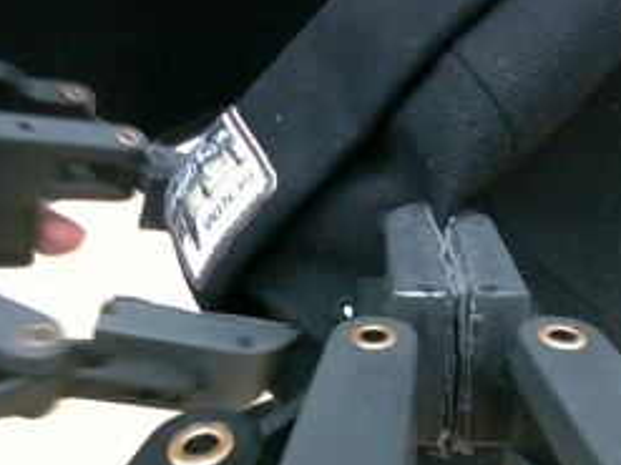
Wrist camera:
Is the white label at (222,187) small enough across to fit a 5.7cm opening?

yes

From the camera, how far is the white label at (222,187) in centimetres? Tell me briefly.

The depth of the white label at (222,187) is 13.9cm.

